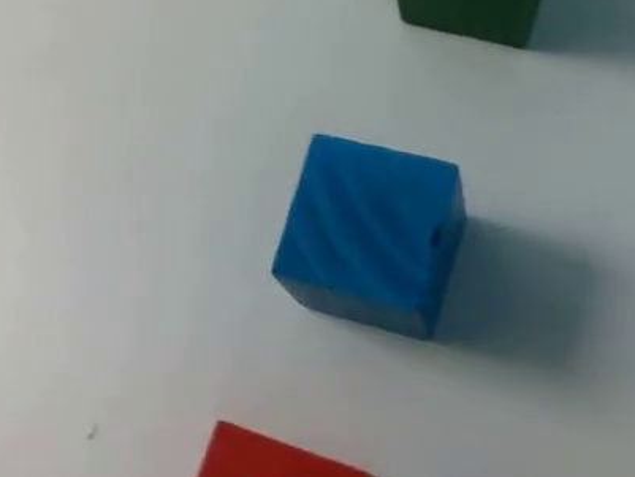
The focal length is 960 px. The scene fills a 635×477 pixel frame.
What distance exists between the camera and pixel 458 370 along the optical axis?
33.3cm

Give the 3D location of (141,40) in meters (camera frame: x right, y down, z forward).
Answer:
(-0.071, -0.079, 0.398)

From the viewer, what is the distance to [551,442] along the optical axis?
32.0cm

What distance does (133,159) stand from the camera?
0.381m

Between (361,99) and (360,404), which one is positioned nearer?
(360,404)

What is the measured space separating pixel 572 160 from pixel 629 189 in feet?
0.074

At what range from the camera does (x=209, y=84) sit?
386 mm

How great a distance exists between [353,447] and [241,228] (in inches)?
3.66

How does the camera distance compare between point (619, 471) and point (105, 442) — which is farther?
point (105, 442)

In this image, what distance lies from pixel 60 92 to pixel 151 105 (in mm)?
39

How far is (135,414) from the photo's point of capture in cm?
34.9

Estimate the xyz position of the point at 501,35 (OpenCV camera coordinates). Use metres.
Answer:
(0.068, -0.075, 0.363)

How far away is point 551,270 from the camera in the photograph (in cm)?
33.9

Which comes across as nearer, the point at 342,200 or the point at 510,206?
the point at 342,200

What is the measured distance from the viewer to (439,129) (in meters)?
0.363

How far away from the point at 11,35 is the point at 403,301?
0.217 m

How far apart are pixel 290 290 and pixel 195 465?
0.242ft

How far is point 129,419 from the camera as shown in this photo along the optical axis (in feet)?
1.143

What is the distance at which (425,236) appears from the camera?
29.8 centimetres

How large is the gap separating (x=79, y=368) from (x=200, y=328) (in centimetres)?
4.7

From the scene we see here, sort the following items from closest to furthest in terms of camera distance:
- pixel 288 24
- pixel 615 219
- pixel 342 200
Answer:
pixel 342 200, pixel 615 219, pixel 288 24

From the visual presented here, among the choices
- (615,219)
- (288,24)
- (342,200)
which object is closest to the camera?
(342,200)

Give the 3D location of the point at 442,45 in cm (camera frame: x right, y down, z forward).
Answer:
(4.8, -7.4, 37.4)
